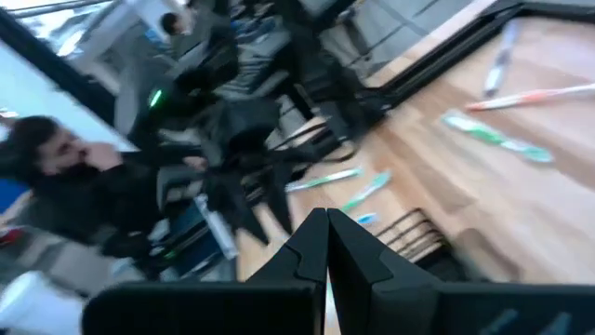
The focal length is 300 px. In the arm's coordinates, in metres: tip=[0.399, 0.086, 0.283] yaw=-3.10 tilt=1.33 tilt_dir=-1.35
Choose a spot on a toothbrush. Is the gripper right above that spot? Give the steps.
Toothbrush: at (381, 180)
Where the gripper would land: below the image
Error right in the image ~ -0.038 m
Error up in the image ~ 0.317 m
Image right, in the arm's axes = (cos(yaw), sin(yaw)) = (cos(-3.10), sin(-3.10)) = (-0.999, -0.042)
Image up, in the arm's axes = (-sin(yaw), cos(yaw)) = (0.042, -0.999)
Move = error right * image right + error up * image up = -0.038 * (-0.999, -0.042) + 0.317 * (0.042, -0.999) = (0.051, -0.315) m
Goal = tip + move = (0.399, 0.086) + (0.051, -0.315) = (0.450, -0.229) m
Distance to move = sqrt(0.051**2 + (-0.315)**2) = 0.319 m
Lined up (within 0.02 m)? 0.319 >= 0.02, so no
